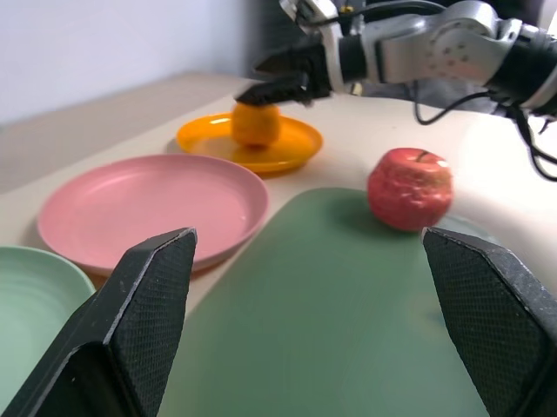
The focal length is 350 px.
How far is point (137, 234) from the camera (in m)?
0.291
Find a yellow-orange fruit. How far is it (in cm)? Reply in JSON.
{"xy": [254, 124], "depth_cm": 42.6}
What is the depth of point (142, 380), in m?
0.065
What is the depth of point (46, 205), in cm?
28.7
